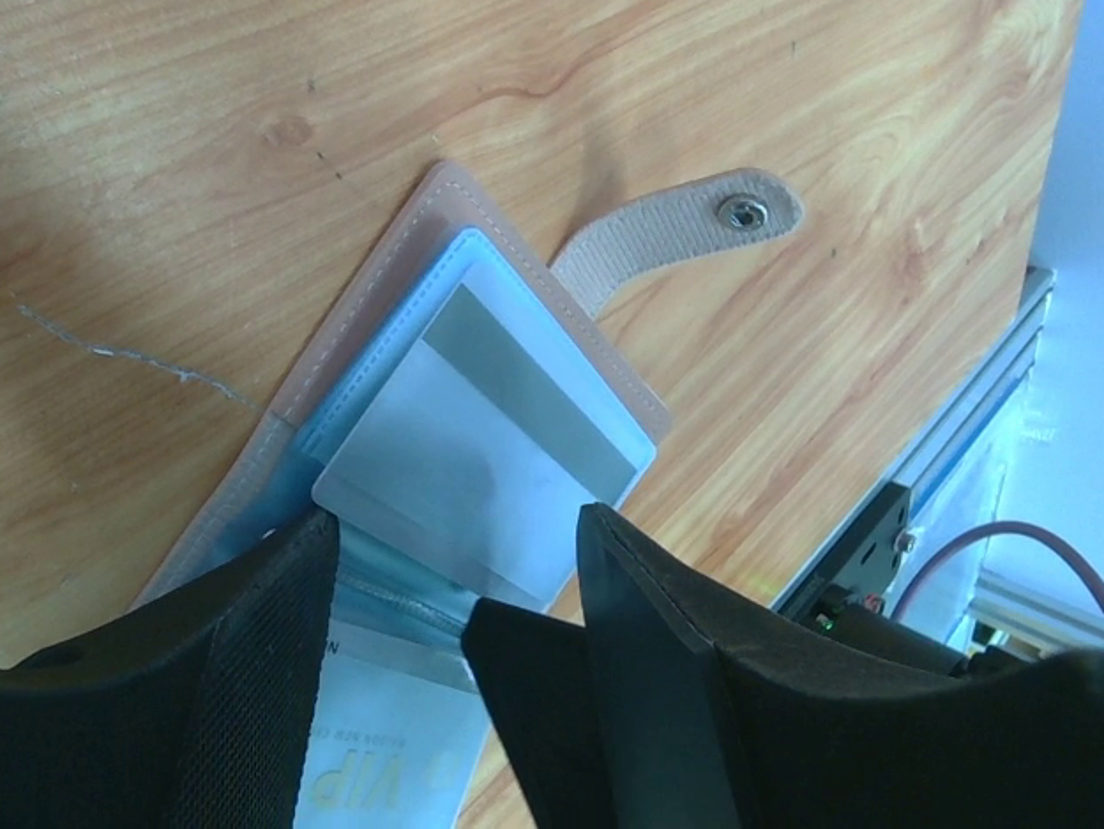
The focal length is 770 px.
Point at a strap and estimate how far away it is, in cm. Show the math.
Pixel: (728, 211)
Edge pixels: (560, 281), (784, 185)
Size in the image = √((784 - 560)² + (281 - 185)²) = 244 px
Physical size ≈ 5.1 cm
Depth = focal length · physical size / size in the image = 770 · 5.1 / 244 = 16.1 cm
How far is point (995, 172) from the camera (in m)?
0.35
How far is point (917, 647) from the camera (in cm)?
32.2
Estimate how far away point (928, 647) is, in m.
0.32
